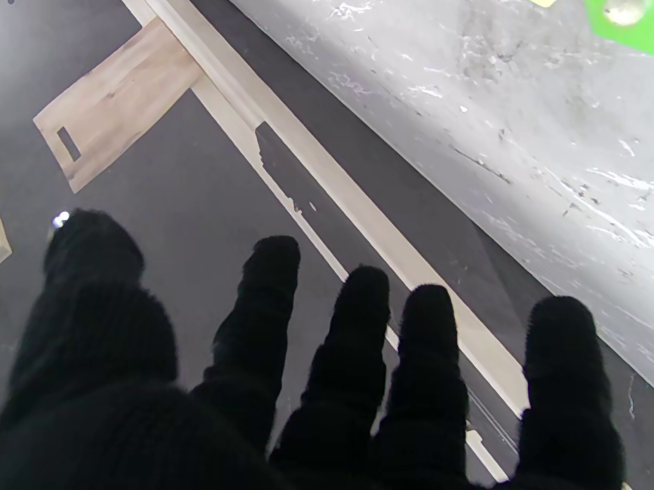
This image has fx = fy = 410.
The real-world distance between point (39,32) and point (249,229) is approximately 23.9 inches.
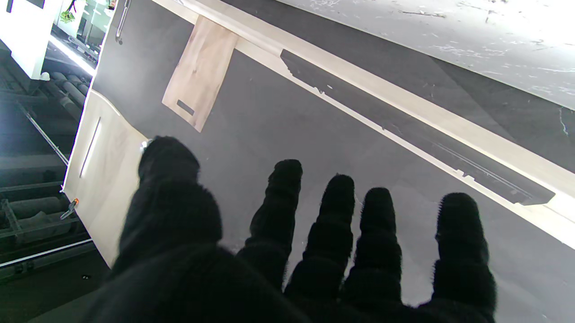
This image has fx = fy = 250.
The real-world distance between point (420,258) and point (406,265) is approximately 1.2 inches.
